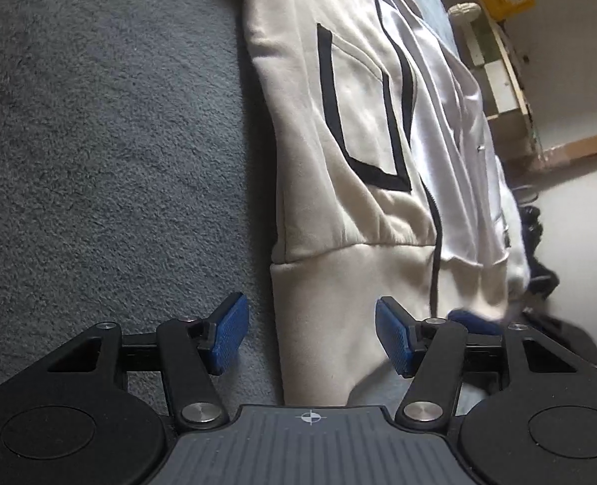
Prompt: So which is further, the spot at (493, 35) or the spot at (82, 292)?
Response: The spot at (493, 35) is more distant.

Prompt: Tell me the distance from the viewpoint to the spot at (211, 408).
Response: Estimated at 7 cm.

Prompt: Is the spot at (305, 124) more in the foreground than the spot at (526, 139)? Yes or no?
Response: Yes

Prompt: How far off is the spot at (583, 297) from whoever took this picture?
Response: The depth is 142 cm.

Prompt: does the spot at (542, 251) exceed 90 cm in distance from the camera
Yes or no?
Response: Yes

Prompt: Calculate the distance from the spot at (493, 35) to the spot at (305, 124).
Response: My estimate is 181 cm.

